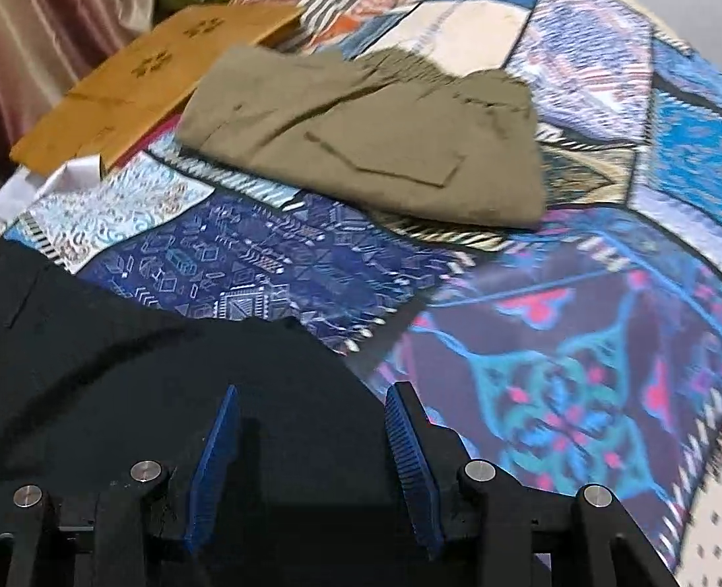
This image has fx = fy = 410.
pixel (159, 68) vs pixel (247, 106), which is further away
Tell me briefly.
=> Pixel (159, 68).
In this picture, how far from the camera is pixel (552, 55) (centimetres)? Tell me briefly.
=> I'd say 37.2 cm.
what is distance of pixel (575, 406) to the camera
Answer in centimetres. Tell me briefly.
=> 17.3 cm, roughly.
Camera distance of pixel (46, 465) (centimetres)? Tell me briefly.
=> The depth is 13.4 cm.
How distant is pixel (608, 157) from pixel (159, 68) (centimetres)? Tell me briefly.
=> They're about 63.7 cm apart.
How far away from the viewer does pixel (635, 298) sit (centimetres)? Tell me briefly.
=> Approximately 18.7 cm.
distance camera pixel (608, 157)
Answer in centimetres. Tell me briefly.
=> That's 27.4 cm.
